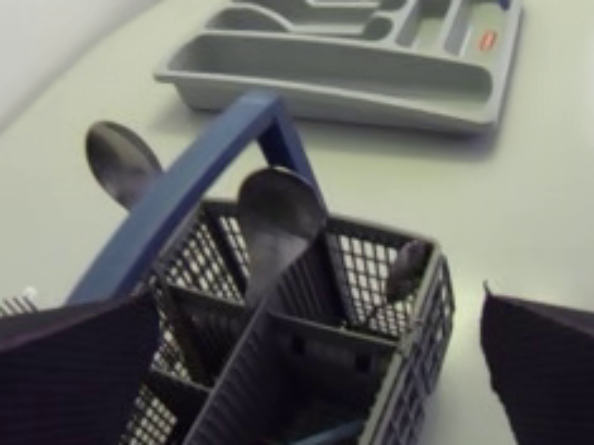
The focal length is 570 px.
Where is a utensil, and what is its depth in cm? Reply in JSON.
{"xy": [281, 213], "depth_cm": 25.5}
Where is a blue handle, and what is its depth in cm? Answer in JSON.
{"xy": [254, 117], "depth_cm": 23.4}
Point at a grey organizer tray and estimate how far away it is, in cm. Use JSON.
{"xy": [395, 36], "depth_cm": 58.0}
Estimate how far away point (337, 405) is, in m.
0.323
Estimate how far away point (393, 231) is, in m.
0.294
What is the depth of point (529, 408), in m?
0.082
